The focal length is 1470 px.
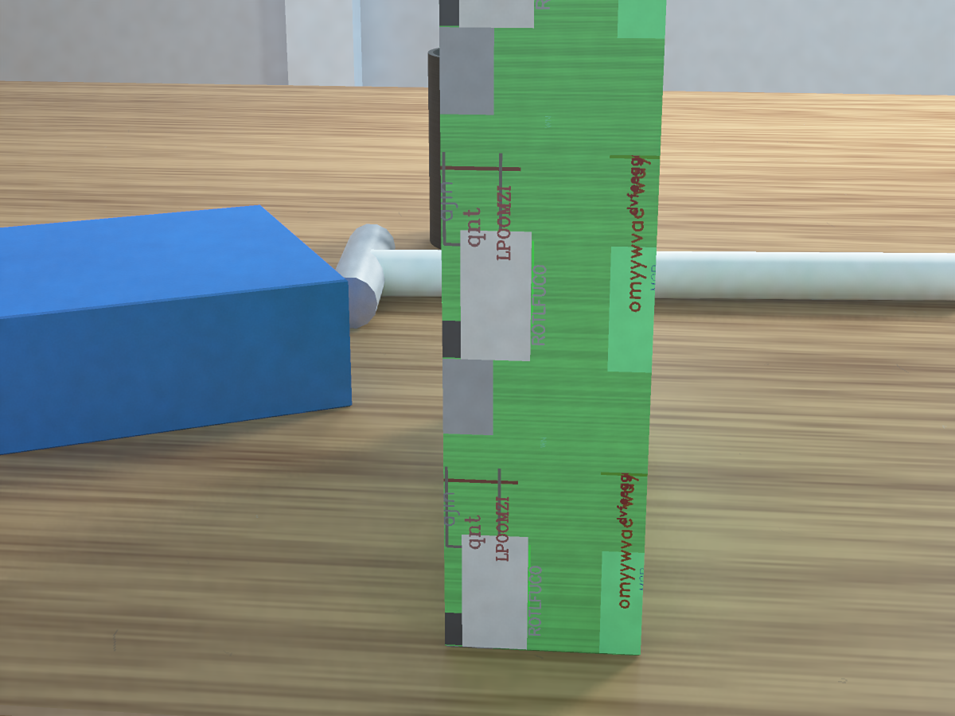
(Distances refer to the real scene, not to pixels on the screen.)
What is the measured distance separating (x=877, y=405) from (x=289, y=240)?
0.892ft

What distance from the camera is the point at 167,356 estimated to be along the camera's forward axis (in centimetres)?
59.5

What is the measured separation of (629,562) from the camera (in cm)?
42.6

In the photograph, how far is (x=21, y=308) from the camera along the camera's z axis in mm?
576

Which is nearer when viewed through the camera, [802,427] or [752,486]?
[752,486]

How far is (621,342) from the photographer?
0.41 metres

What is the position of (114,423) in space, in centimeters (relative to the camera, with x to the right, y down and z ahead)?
(-14.7, 2.7, 59.5)

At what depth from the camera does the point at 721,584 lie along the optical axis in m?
0.48

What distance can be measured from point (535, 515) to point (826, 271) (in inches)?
15.32

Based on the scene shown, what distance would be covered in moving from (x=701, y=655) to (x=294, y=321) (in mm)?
247

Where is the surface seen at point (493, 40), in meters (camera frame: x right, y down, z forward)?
(0.004, -0.082, 0.381)

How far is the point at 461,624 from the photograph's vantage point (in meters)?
0.44

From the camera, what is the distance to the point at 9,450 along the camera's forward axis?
22.92 inches

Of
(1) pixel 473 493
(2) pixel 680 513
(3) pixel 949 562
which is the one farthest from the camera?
(2) pixel 680 513

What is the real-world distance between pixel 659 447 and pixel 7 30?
319.6 cm

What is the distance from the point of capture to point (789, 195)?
3.344ft

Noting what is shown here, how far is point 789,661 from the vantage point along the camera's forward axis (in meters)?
0.43

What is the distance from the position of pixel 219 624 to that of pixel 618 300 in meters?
0.16

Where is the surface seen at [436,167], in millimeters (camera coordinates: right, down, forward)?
(-24, -112, 869)

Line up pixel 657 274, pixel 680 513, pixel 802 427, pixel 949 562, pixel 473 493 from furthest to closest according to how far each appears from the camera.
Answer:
pixel 657 274, pixel 802 427, pixel 680 513, pixel 949 562, pixel 473 493

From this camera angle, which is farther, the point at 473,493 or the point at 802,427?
the point at 802,427

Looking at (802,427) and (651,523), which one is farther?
(802,427)

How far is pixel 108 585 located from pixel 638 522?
0.18 m
